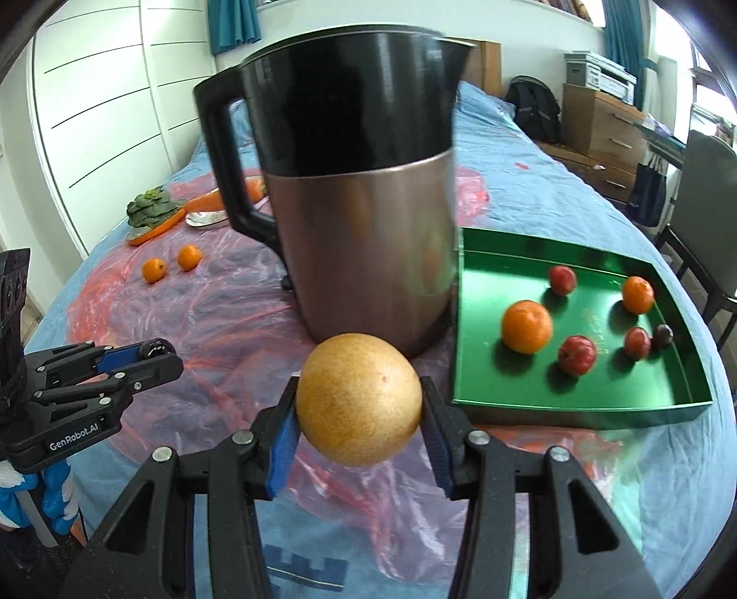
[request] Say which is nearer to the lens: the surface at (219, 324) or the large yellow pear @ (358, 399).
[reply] the large yellow pear @ (358, 399)
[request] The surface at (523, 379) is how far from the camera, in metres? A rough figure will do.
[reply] 0.20 metres
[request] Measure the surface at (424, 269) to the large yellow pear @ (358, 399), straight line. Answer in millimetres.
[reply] 116 millimetres
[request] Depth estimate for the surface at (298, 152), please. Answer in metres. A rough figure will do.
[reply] 0.13 metres
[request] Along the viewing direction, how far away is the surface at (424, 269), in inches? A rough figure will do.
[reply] 7 inches
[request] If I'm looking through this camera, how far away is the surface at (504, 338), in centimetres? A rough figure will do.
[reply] 21 centimetres
